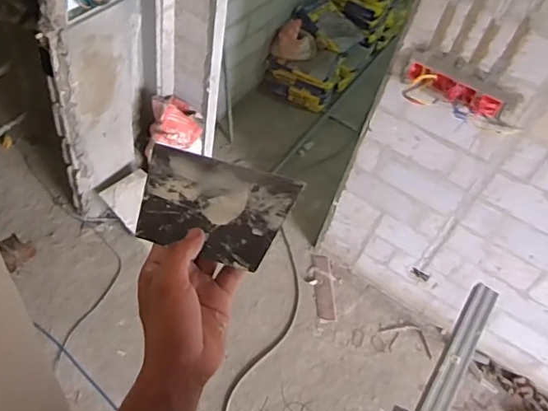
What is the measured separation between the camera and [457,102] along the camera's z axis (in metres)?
2.350

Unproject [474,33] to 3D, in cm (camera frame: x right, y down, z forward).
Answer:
(79.5, -69.1, 213.5)

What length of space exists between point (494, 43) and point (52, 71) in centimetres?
199.7

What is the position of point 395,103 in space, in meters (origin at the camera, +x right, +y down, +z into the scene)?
(0.584, -0.500, 2.578)

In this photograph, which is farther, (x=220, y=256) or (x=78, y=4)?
(x=78, y=4)

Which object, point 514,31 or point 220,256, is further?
point 514,31

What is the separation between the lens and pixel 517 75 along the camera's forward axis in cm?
217.7

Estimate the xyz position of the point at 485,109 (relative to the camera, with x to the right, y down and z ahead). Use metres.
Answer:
(0.906, -0.415, 2.322)

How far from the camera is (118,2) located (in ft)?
8.218

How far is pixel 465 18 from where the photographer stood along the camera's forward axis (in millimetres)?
2112

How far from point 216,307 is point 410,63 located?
2.135 m

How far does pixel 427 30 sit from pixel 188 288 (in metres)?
2.079

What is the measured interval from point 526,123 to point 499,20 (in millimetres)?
477

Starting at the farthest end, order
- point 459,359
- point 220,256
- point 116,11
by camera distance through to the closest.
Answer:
point 116,11 > point 459,359 > point 220,256

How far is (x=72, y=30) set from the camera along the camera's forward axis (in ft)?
7.817

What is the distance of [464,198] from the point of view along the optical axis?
9.028ft

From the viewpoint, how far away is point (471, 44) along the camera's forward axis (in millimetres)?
2161

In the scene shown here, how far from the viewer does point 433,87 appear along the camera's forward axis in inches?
92.26

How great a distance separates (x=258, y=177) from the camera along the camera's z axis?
488 millimetres

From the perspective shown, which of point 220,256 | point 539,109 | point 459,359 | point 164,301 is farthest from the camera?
point 539,109

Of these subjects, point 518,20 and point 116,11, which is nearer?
point 518,20

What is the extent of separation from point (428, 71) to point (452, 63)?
114mm

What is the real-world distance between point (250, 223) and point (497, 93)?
208.3 centimetres
